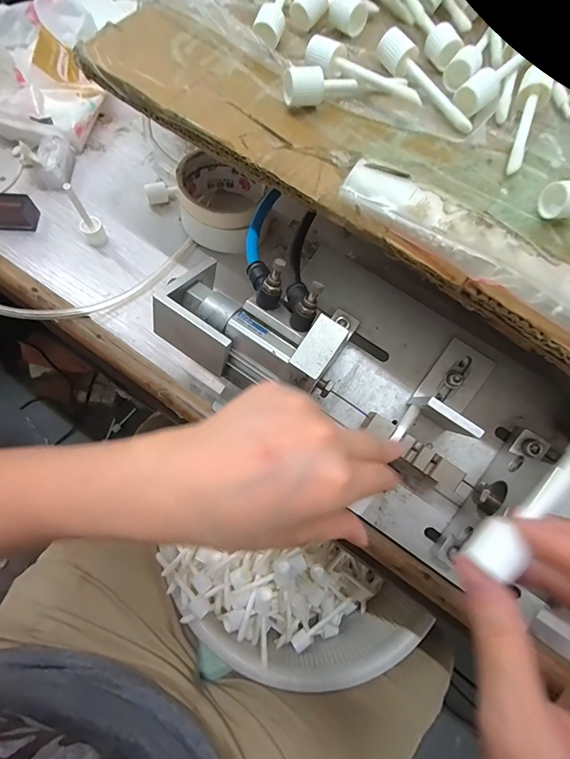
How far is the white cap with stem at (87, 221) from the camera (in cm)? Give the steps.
Edge pixels: (67, 183), (100, 248)
True size ≈ 6.6 cm
Apparent size = √((100 - 67)² + (248 - 183)²) = 73 px
Focal length ≈ 370 px
Depth = focal length · true size / apparent size = 370 · 6.6 / 73 = 33.5 cm
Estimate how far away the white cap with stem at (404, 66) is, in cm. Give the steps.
Edge pixels: (382, 36), (469, 133)
True size ≈ 8.2 cm
Apparent size = √((469 - 382)² + (133 - 36)²) = 130 px
Depth = focal length · true size / apparent size = 370 · 8.2 / 130 = 23.3 cm
